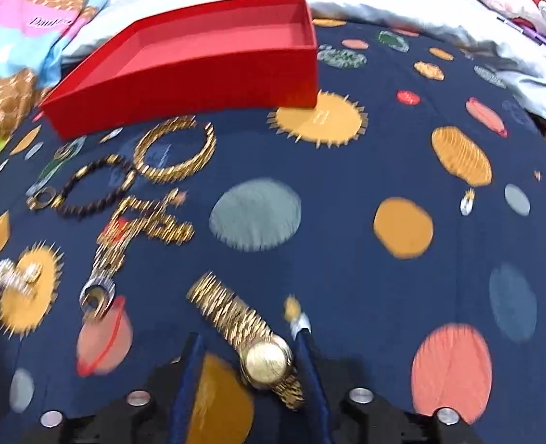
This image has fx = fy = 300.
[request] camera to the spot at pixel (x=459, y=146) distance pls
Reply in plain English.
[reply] Approximately 18.9 centimetres.
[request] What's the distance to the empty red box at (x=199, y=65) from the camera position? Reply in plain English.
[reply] Looks like 18.5 centimetres.
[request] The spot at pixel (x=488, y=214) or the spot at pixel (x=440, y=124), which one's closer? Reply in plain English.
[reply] The spot at pixel (x=488, y=214), I think.
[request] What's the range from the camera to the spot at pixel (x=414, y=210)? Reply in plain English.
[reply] The camera is 15.7 centimetres from the spot at pixel (x=414, y=210).
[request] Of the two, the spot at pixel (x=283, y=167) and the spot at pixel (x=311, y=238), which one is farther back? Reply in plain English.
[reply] Farther: the spot at pixel (x=283, y=167)
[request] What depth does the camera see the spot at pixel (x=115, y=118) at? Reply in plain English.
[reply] It's roughly 22.1 centimetres from the lens.
